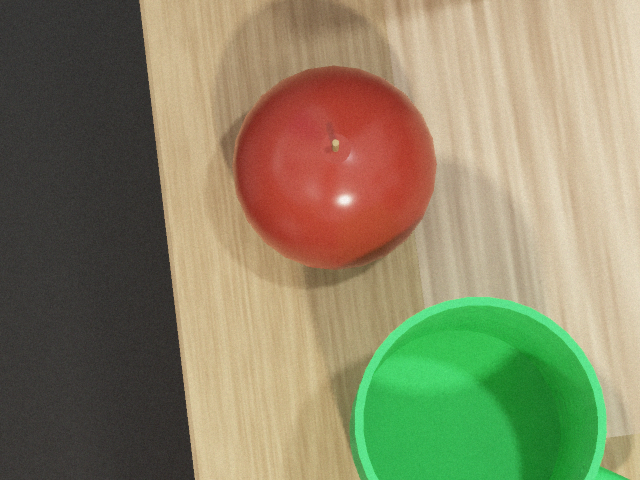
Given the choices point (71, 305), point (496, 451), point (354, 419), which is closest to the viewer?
point (354, 419)

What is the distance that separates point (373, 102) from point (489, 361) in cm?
12.3

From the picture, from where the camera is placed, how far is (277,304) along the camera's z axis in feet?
2.238

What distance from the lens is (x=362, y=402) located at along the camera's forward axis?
580 millimetres

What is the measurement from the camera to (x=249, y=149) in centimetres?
63.0

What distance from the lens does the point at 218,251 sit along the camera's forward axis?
0.685 m

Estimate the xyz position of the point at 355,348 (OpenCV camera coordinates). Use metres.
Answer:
(0.015, 0.044, 0.679)

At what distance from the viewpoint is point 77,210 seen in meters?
1.378

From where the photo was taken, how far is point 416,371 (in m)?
0.674

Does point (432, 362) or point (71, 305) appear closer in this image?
point (432, 362)

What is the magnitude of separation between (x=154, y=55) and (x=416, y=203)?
14.0 centimetres

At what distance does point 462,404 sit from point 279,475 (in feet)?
0.261

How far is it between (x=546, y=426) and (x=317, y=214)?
0.445 ft

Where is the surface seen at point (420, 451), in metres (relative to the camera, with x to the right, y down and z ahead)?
(0.041, 0.085, 0.669)

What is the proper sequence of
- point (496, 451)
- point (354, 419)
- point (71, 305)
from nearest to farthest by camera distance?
point (354, 419) < point (496, 451) < point (71, 305)

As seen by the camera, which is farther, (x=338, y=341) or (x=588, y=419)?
(x=338, y=341)

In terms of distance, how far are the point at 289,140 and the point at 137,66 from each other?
797 mm

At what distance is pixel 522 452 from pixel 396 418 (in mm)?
52

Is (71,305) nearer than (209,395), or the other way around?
(209,395)

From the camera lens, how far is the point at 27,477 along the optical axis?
1345 mm

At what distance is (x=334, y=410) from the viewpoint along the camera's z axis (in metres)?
0.676

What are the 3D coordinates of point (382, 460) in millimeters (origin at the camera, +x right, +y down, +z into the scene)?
(25, 89, 668)

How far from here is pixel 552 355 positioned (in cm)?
62.3
